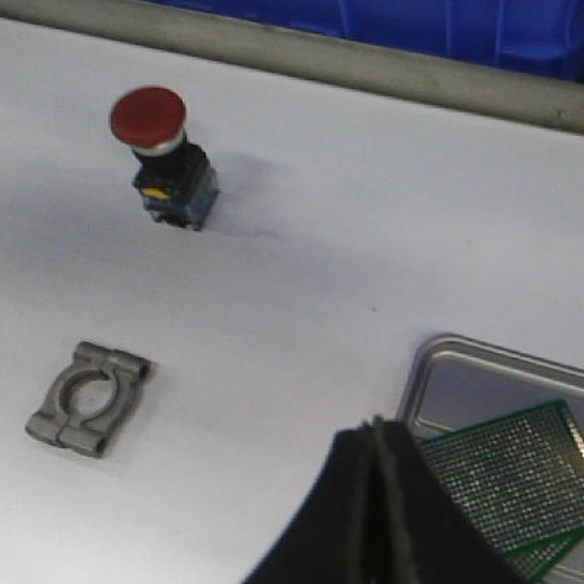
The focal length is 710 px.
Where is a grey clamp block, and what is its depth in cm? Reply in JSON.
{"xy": [59, 424], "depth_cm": 33.9}
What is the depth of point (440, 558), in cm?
7.6
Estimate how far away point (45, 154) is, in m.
0.445
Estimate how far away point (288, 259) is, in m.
0.396
